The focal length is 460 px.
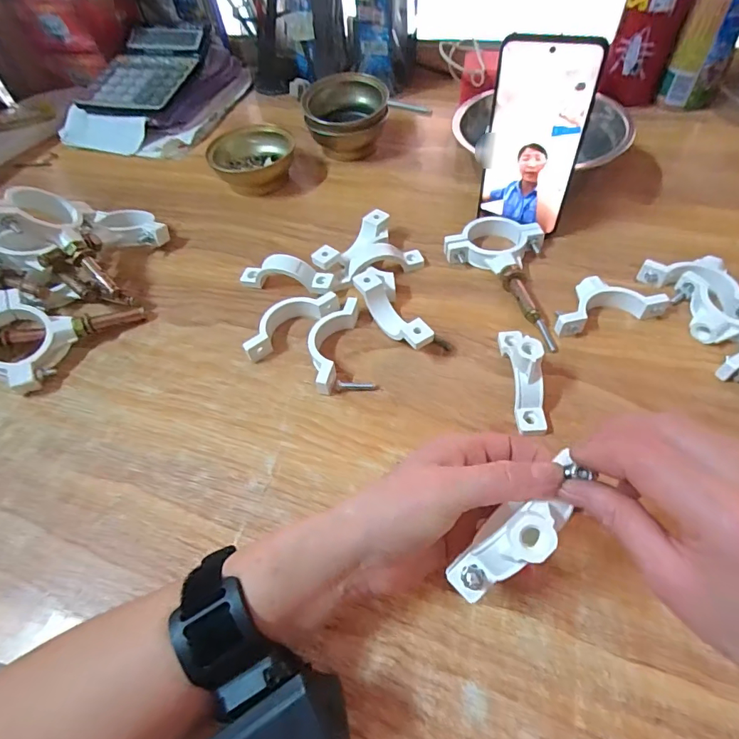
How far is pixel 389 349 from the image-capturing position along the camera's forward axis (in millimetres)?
377

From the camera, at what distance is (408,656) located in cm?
25.1

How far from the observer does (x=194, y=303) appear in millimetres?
432

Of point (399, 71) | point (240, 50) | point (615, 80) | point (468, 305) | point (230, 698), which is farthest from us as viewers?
point (240, 50)

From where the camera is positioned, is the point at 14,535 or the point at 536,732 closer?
the point at 536,732

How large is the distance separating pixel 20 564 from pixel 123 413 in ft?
0.376

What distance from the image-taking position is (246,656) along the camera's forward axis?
21.3 cm

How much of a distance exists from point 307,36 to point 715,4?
18.37 inches

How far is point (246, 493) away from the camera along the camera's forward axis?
31.2 cm

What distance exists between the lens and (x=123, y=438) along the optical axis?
0.344m

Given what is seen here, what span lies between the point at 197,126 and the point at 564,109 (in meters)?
0.481

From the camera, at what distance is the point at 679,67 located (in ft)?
1.770

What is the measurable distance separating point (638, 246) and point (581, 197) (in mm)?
77

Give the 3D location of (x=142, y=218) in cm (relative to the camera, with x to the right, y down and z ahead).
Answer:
(-23.4, -15.6, 47.5)

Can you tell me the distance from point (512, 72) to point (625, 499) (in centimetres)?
32.8

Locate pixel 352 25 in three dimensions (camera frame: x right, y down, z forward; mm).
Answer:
(-23, -455, 610)

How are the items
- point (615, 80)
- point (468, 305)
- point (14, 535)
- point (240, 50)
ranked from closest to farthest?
point (14, 535), point (468, 305), point (615, 80), point (240, 50)

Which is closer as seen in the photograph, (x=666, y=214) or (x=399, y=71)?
(x=666, y=214)

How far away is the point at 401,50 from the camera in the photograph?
2.010ft

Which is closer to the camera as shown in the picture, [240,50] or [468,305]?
[468,305]

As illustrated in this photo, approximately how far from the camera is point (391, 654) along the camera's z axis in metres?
0.252

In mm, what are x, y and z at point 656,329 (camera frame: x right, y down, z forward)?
(230, -32, 370)

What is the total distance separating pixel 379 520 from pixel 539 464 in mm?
79
